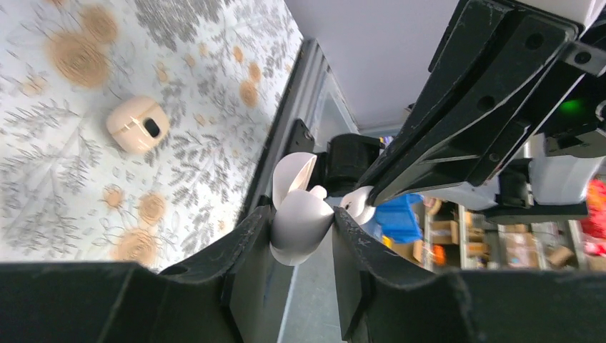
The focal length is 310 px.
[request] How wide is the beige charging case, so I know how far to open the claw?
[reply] 5.1 centimeters
